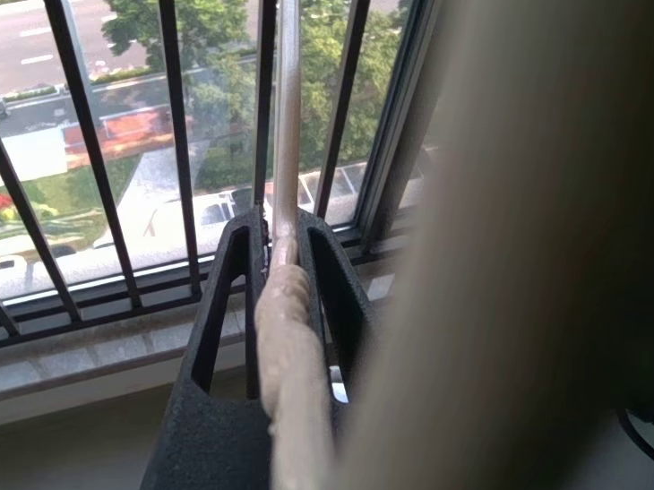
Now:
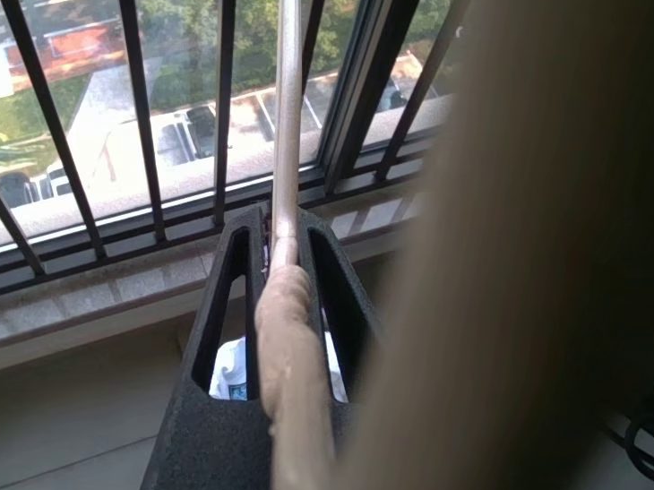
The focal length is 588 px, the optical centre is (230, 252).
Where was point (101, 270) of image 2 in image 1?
[136, 319]
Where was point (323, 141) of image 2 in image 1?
[359, 203]
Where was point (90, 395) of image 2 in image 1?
[116, 451]
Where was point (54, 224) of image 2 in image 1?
[93, 274]
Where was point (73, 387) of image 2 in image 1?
[100, 442]
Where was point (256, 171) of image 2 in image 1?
hidden
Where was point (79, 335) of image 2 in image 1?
[110, 386]
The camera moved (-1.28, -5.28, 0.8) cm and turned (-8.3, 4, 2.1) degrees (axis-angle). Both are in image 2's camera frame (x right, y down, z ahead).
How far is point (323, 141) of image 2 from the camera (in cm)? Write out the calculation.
In image 1: (359, 203)
Lens distortion: small
Without the rotation = (359, 203) rotated by (8.3, -4, -2.1) degrees = (316, 113)
Disparity in y = 113 - 141 = -28 px
Pixels from centre = 113 - 252 = -139 px
Depth = (focal length * move down - pixels from centre * move ahead) / disparity = (588 * (-5.28) - (-139) * 0.8) / (-28) = (-3104.64 - (-111.2)) / (-28) = -2993.44 / (-28) = 106.9 cm
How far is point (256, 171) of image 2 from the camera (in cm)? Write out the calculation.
In image 1: hidden, so can't triangulate
Depth ≈ 103.5 cm
